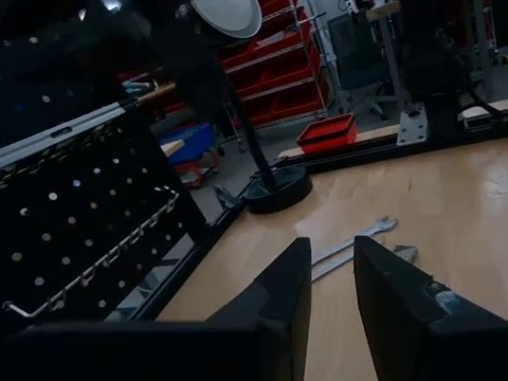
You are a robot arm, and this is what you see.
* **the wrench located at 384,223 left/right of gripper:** Right.
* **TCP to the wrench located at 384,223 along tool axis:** 30 cm.
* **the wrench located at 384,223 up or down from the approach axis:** Down.
